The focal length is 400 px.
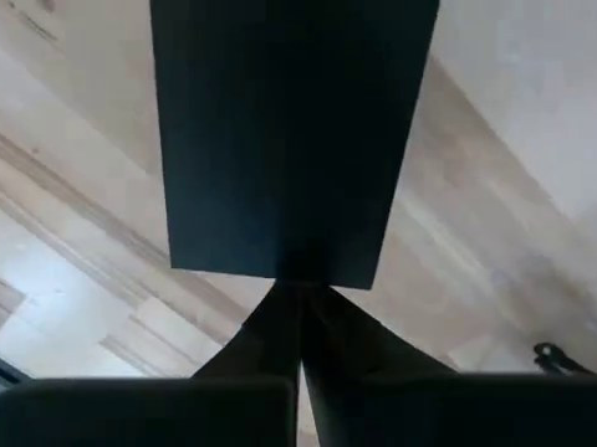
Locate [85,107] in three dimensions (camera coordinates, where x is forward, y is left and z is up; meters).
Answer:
(0.117, 0.065, 0.036)

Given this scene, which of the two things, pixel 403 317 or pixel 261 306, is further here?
pixel 403 317

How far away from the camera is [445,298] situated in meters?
0.135

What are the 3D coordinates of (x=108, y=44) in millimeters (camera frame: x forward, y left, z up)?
(109, 54, 51)

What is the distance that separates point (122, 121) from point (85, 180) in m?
0.026

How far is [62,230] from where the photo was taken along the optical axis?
0.138 metres

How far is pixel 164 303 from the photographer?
14.8cm

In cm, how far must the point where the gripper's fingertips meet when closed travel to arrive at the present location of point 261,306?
2.8

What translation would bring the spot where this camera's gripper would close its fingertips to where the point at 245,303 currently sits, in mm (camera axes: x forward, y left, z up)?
(36, 20, -10)

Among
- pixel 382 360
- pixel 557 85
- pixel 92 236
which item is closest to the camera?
pixel 382 360

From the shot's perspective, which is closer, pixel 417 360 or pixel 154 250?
pixel 417 360

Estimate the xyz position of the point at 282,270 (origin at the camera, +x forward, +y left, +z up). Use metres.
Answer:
(0.102, 0.004, -0.012)

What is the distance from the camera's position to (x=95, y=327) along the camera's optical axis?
0.516 ft

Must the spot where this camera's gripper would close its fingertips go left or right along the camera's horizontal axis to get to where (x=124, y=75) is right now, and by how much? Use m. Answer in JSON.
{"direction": "left", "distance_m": 0.051}

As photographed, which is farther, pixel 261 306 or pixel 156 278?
pixel 156 278

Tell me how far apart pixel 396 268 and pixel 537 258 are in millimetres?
41

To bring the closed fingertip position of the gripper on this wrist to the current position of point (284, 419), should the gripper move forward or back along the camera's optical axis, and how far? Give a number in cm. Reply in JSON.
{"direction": "back", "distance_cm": 7.4}

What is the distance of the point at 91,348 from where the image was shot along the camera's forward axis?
0.163m

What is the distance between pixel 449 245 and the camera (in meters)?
0.127

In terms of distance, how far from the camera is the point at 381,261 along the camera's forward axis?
131 millimetres

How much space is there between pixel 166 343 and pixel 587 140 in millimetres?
153

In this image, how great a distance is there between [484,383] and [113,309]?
0.484 feet

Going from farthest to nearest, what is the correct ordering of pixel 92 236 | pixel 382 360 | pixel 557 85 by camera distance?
pixel 92 236, pixel 557 85, pixel 382 360

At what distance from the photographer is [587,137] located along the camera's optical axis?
0.110m

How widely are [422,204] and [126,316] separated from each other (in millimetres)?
117

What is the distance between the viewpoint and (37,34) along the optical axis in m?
0.109
